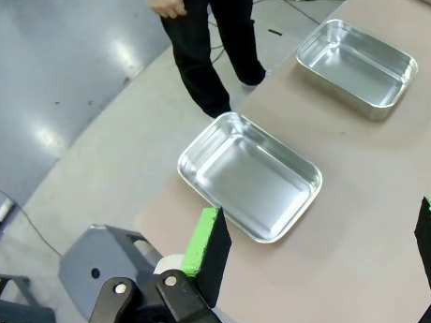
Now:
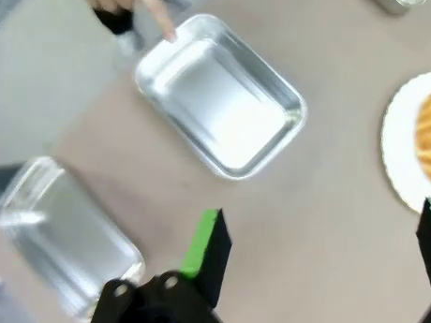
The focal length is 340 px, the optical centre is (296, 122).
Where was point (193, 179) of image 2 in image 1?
[347, 129]
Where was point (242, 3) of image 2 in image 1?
[351, 21]
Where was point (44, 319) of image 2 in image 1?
hidden
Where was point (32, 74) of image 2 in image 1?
[135, 161]
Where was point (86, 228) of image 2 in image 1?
[259, 179]
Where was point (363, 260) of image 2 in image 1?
out of view
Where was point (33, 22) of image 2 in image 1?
[130, 117]
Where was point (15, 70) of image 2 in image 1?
[116, 159]
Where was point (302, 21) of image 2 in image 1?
[394, 27]
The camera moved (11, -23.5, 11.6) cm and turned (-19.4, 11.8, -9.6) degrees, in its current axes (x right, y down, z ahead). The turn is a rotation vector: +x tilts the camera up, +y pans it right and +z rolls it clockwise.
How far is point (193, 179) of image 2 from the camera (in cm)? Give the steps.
Match in image 1: (347, 129)
Lens distortion: too large to triangulate
Depth by eye ≈ 40.3 cm
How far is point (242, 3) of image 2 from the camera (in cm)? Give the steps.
Match in image 1: (351, 21)
Lens distortion: too large to triangulate
Depth by eye ≈ 45.9 cm
